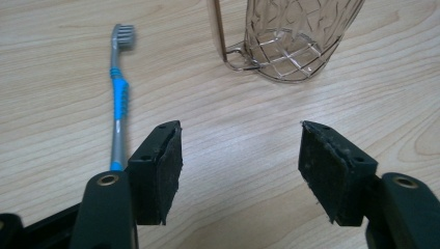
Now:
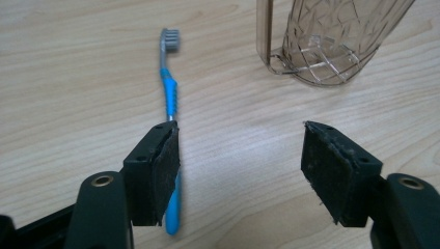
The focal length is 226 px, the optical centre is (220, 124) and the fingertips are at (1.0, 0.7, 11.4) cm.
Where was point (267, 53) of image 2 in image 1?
[222, 49]
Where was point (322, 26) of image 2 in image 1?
[278, 18]
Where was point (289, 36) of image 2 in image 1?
[248, 31]
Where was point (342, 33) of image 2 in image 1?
[301, 26]
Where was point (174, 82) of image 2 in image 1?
[125, 83]
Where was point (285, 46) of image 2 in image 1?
[246, 40]
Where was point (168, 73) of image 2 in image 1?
[119, 73]
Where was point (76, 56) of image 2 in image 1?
[17, 56]
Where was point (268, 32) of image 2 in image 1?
[219, 28]
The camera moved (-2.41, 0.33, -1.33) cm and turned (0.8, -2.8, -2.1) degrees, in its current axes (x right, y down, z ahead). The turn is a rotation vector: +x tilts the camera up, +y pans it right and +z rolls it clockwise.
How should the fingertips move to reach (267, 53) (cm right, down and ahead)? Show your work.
Match in image 1: (222, 49)
Lens distortion: small
Corrected for the turn = (222, 49) rotated by (-0.8, 2.8, 2.1) degrees = (236, 53)
Parallax in x = 236 − 267 = -31 px
Pixels from centre = 236 − 220 = 16 px
Depth = (focal length × move right − pixels from centre × move ahead) / parallax = (226 × (-2.41) − 16 × (-1.33)) / (-31) = (-544.66 − (-21.28)) / (-31) = -523.38 / (-31) = 16.9 cm
Right of the camera = (x − centre x) × depth / focal length = (267 − 220) × 16.9 / 226 = 3.5 cm
Down from the camera = (y − centre y) × depth / focal length = (53 − 124) × 16.9 / 226 = -5.3 cm
From the fingertips = (right, down, depth) − fingertips = (3.5, -5.3, 16.9) − (1.0, 0.7, 11.4) = (2.5, -6.0, 5.5) cm
Would the fingertips close on that exact spot? no
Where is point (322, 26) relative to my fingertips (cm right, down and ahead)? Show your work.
Match in image 1: (278, 18)
Lens distortion: small
Corrected for the turn = (278, 18) rotated by (-0.8, 2.8, 2.1) degrees = (293, 23)
Parallax in x = 293 − 322 = -29 px
Pixels from centre = 293 − 220 = 73 px
Depth = (focal length × move right − pixels from centre × move ahead) / parallax = (226 × (-2.41) − 73 × (-1.33)) / (-29) = (-544.66 − (-97.09)) / (-29) = -447.57 / (-29) = 15.4 cm
Right of the camera = (x − centre x) × depth / focal length = (322 − 220) × 15.4 / 226 = 7.0 cm
Down from the camera = (y − centre y) × depth / focal length = (26 − 124) × 15.4 / 226 = -6.7 cm
From the fingertips = (right, down, depth) − fingertips = (7.0, -6.7, 15.4) − (1.0, 0.7, 11.4) = (6.0, -7.4, 4.0) cm
Would the fingertips close on that exact spot? no
